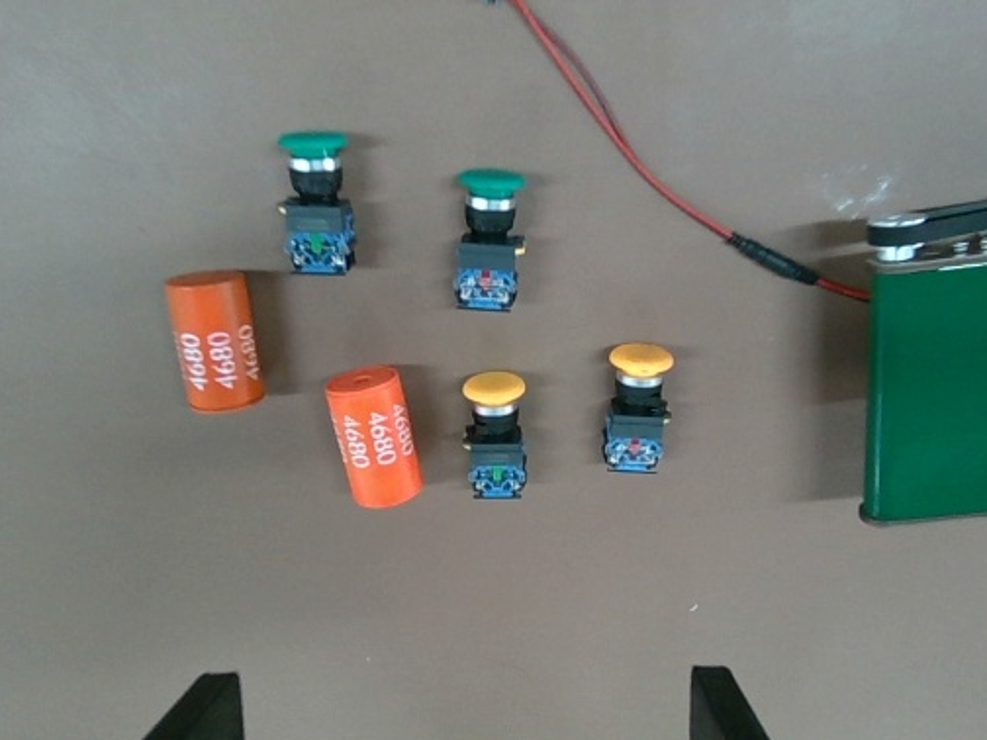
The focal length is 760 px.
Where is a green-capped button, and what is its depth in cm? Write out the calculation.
Pixel: (306, 145)
Edges: (281, 145), (345, 145)
Span in pixels = 345 - 281 = 64 px
Actual span ~ 3.5 cm
Depth = focal length * actual span / span in pixels = 760 * 3.5 / 64 = 41.6 cm
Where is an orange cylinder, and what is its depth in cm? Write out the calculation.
Pixel: (367, 402)
Edges: (359, 369), (391, 506)
Span in pixels = sqrt((391 - 359)**2 + (506 - 369)**2) = 141 px
Actual span ~ 8.9 cm
Depth = focal length * actual span / span in pixels = 760 * 8.9 / 141 = 48.0 cm
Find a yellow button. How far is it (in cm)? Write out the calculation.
Pixel: (641, 361)
Edges: (610, 360), (672, 360)
Span in pixels = 672 - 610 = 62 px
Actual span ~ 3.8 cm
Depth = focal length * actual span / span in pixels = 760 * 3.8 / 62 = 46.6 cm
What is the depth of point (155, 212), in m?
0.458
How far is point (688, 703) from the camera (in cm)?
58.7
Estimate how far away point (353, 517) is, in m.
0.533
